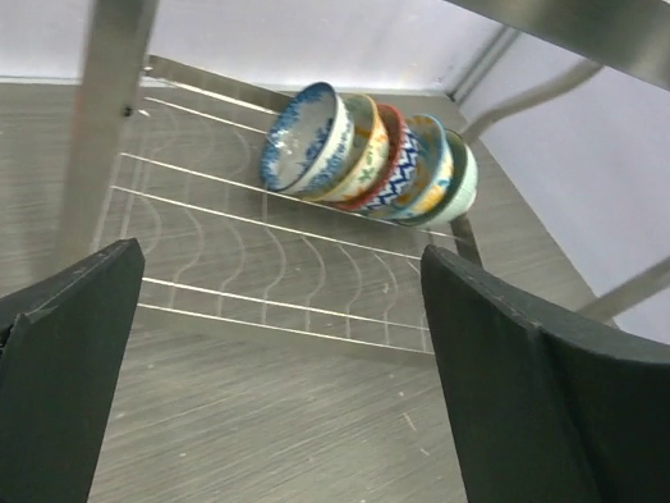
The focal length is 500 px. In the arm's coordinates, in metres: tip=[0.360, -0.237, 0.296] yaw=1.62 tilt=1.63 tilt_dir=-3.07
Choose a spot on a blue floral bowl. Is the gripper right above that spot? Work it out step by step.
Blue floral bowl: pixel (308, 143)
Spot straight below the gripper: (131, 483)
Gap right in the picture ~ 0.105 m
Gap up in the picture ~ 0.313 m
Picture right, in the arm's axes = (cos(yaw), sin(yaw)) = (cos(1.62), sin(1.62)) = (-0.049, 0.999)
Picture up, in the arm's axes = (-sin(yaw), cos(yaw)) = (-0.999, -0.049)
Move = gap right * picture right + gap up * picture up = 0.105 * (-0.049, 0.999) + 0.313 * (-0.999, -0.049) = (-0.318, 0.090) m
Goal = tip + move = (0.360, -0.237) + (-0.318, 0.090) = (0.042, -0.147) m
Distance to move = sqrt((-0.318)**2 + 0.090**2) = 0.330 m
Lined up (within 0.02 m)? 0.330 >= 0.02, so no
